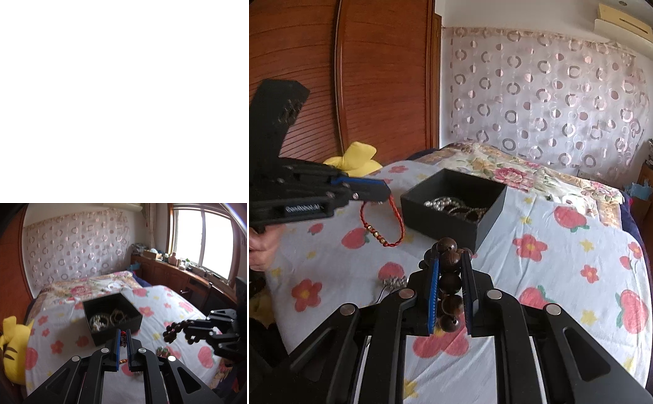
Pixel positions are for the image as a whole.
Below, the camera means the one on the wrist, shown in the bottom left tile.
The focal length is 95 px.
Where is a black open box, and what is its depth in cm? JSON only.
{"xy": [117, 325], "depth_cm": 20.1}
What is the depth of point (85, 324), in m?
0.268
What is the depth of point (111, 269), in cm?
205.7
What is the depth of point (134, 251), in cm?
195.9
